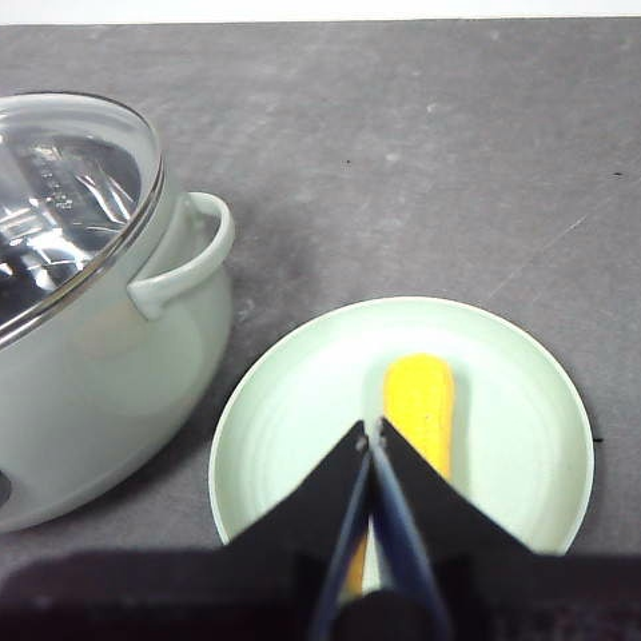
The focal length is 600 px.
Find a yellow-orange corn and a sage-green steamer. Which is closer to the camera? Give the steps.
Yellow-orange corn: pixel (419, 403), depth ≈ 31.5 cm
Sage-green steamer: pixel (107, 361), depth ≈ 28.4 cm
Compare the depths: 28.4 < 31.5
Answer: sage-green steamer
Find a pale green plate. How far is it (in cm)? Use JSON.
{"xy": [282, 401], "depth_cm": 36.7}
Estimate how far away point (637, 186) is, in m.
0.47
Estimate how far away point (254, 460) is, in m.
0.34
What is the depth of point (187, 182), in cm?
56.0
